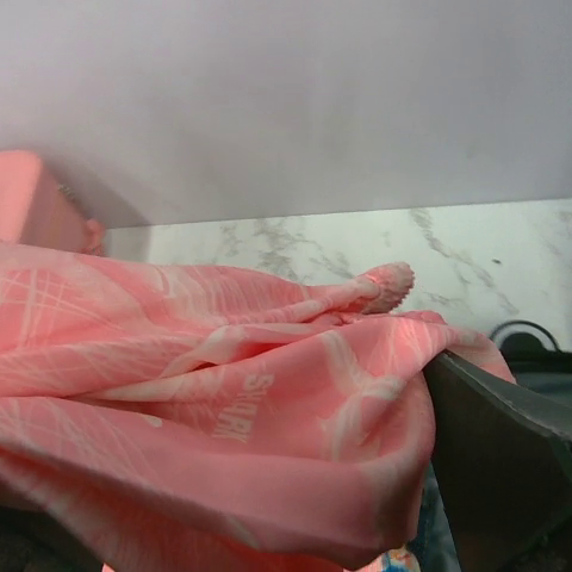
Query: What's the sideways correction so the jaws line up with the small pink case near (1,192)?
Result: left 22.8 cm
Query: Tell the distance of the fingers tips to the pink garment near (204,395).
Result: 5.8 cm
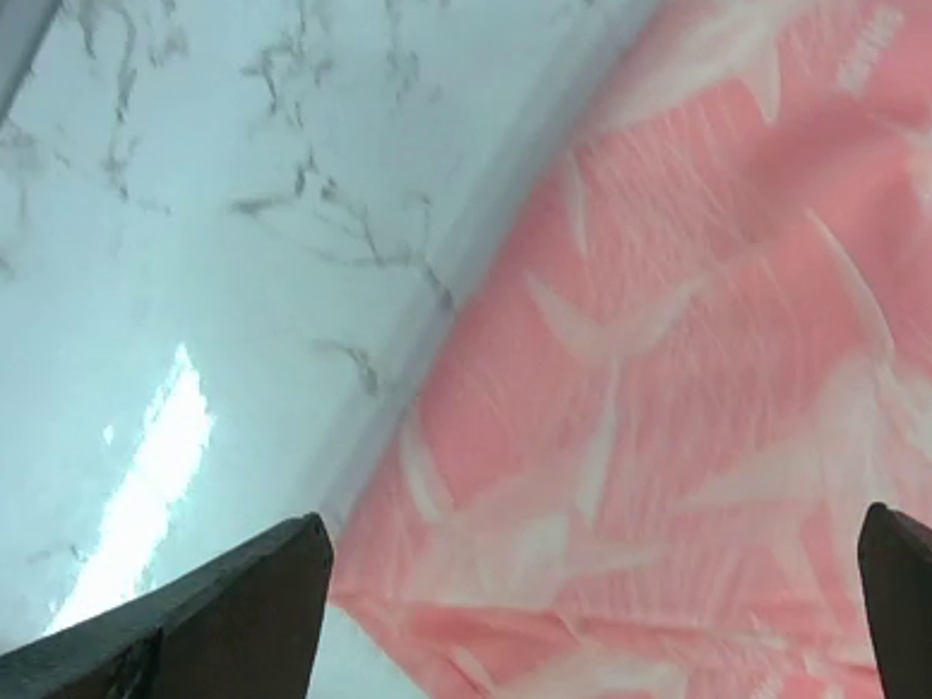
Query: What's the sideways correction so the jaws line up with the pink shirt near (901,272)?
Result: right 8.5 cm
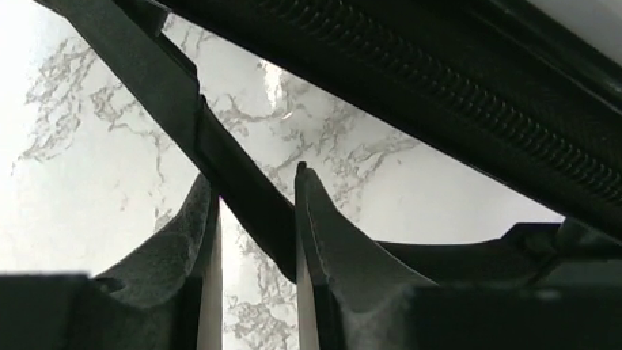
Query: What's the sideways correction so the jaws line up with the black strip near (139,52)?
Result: left 2.6 cm
